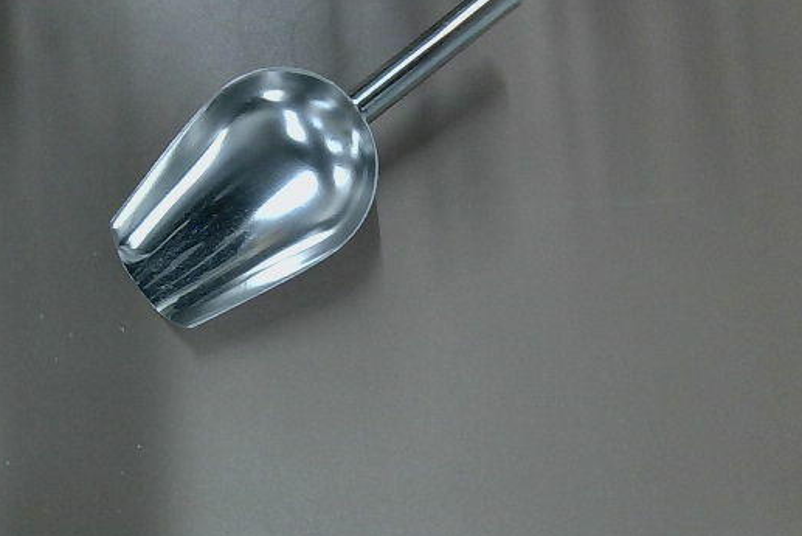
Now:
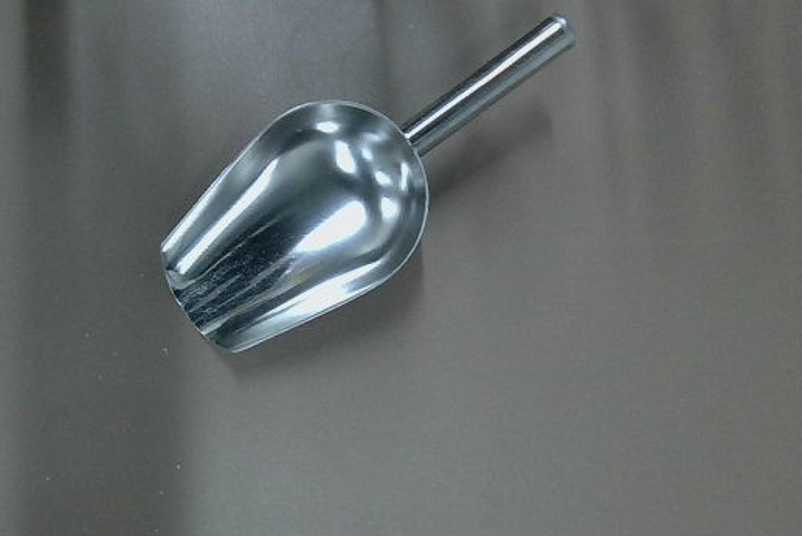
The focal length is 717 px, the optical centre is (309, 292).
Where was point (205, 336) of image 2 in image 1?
[160, 312]
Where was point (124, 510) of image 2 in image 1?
[86, 491]
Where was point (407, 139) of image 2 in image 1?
[355, 105]
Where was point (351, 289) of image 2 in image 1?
[304, 260]
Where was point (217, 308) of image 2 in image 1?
[172, 284]
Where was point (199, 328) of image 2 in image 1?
[154, 305]
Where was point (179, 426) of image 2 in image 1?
[138, 405]
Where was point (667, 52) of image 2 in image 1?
[620, 10]
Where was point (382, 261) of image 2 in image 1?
[335, 230]
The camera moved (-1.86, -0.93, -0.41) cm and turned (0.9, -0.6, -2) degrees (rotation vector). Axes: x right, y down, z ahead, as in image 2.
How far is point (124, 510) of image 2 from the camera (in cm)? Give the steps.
Same point in image 1: (86, 491)
Lens distortion: small
Without the rotation = (86, 491) rotated by (-0.9, 0.6, 2) degrees = (86, 495)
Disparity in x = 86 - 124 = -38 px
Pixels from centre = 86 - 309 = -223 px
Depth = (focal length · move right - pixels from centre · move ahead) / disparity = (717 · (-1.86) - (-223) · (-0.41)) / (-38) = (-1333.62 - 91.43) / (-38) = -1425.05 / (-38) = 37.5 cm
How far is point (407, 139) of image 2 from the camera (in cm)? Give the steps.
Same point in image 1: (355, 105)
Lens distortion: small
Without the rotation = (355, 105) rotated by (-0.9, 0.6, 2) degrees = (369, 119)
Disparity in x = 369 - 407 = -38 px
Pixels from centre = 369 - 309 = 60 px
Depth = (focal length · move right - pixels from centre · move ahead) / disparity = (717 · (-1.86) - 60 · (-0.41)) / (-38) = (-1333.62 - (-24.6)) / (-38) = -1309.02 / (-38) = 34.4 cm
